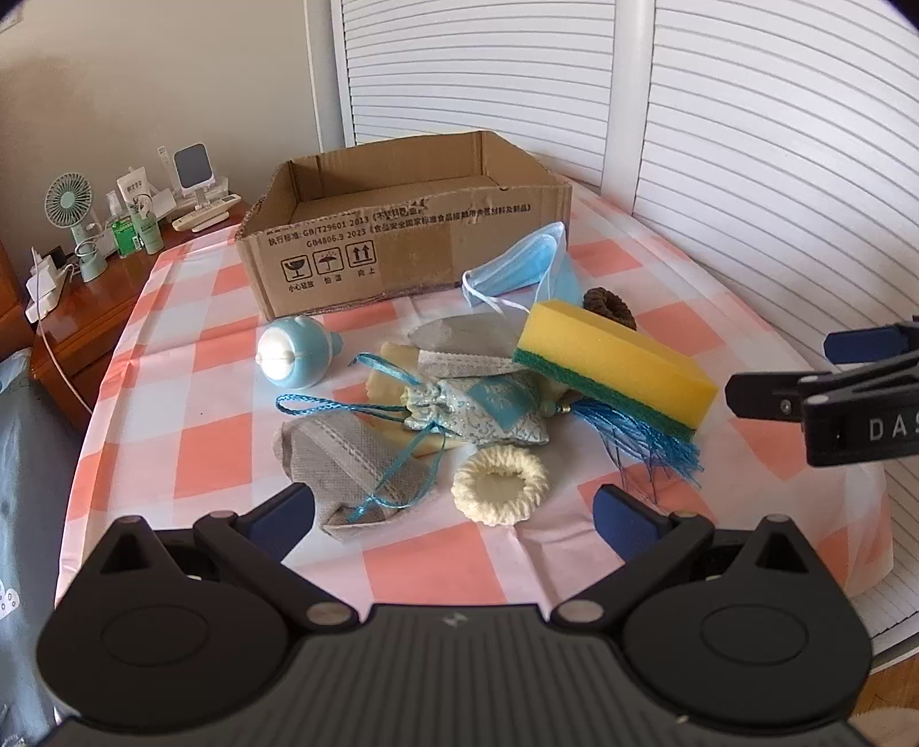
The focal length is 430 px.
Which side of the sponge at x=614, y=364 would I tap, right or left as seen in the image, to move it closer to the grey pouch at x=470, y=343? Answer in JSON. Answer: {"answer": "right"}
Starting at the grey pouch and applying the offset to the sponge twice, on which side of the sponge do you land, left or right? Answer in JSON. Answer: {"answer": "right"}
Measuring in pixels up from the bottom edge of the photo, is the cream scrunchie at a greater height than the grey pouch? Answer in JSON. Answer: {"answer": "no"}
Cropping slivers off the image's lower edge, which object is lost sooner, the cream scrunchie or the grey pouch? Answer in JSON. Answer: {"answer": "the cream scrunchie"}
